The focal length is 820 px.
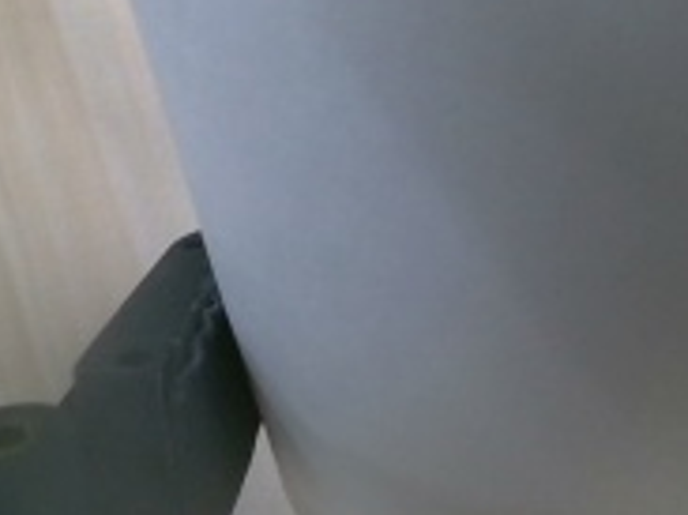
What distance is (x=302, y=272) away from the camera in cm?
5.9

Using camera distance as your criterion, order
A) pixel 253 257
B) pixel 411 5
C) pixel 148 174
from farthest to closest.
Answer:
pixel 148 174
pixel 253 257
pixel 411 5

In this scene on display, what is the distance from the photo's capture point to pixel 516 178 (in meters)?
0.046

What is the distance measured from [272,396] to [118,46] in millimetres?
168

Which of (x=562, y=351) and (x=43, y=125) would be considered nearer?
(x=562, y=351)

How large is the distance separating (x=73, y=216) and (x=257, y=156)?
134 millimetres

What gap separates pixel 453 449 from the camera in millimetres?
66

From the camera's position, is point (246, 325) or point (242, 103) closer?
point (242, 103)

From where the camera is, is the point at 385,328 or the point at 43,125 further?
the point at 43,125

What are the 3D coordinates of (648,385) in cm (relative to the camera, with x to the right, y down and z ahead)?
(2.3, 0.9, 5.9)

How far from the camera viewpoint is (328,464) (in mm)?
77

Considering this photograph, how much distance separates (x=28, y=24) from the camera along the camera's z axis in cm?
22.8

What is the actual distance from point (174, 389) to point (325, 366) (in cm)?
1.5

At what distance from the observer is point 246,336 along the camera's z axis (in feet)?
0.244

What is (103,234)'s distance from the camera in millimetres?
173

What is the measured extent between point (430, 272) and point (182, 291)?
3.6 cm

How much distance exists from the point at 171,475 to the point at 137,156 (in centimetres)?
13.1

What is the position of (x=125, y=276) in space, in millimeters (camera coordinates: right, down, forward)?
(-42, 4, 166)

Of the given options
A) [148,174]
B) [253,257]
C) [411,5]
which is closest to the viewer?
[411,5]

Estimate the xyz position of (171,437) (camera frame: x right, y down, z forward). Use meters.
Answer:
(-0.014, 0.015, 0.070)

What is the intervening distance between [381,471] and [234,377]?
0.063 feet

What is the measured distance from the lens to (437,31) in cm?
4.1

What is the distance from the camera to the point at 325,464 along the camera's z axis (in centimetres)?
7.8
